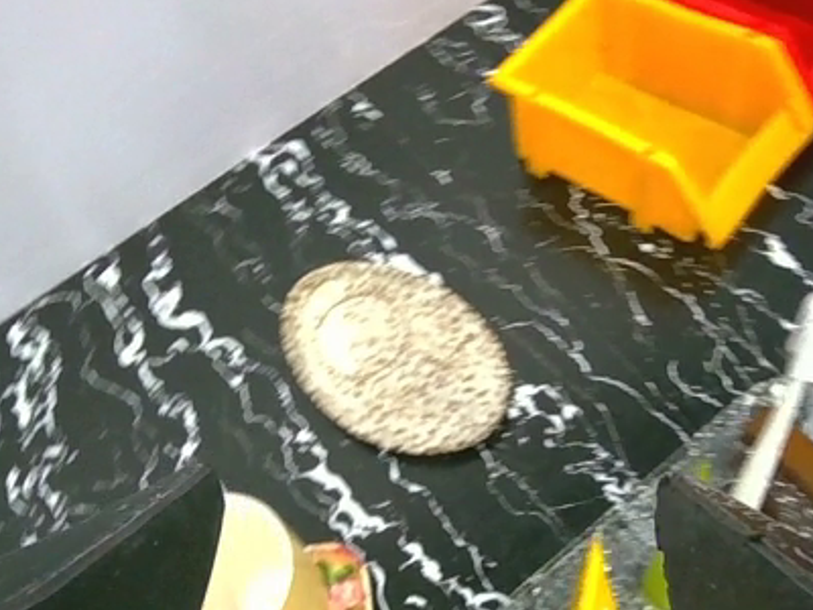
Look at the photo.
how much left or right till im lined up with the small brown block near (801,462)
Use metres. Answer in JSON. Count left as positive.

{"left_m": -0.169}

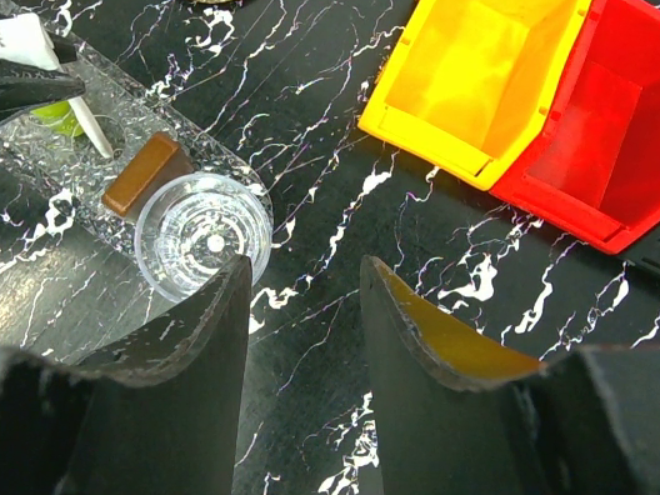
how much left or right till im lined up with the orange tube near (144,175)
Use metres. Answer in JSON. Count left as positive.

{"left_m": 0.106}

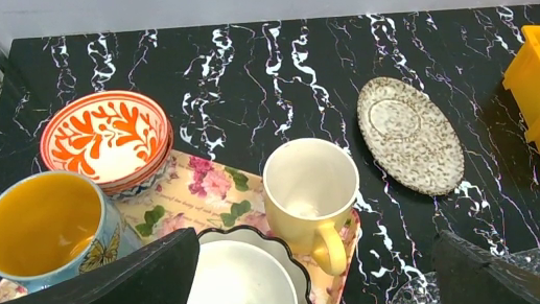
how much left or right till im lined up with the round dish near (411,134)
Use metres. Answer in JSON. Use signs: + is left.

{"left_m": -0.114}

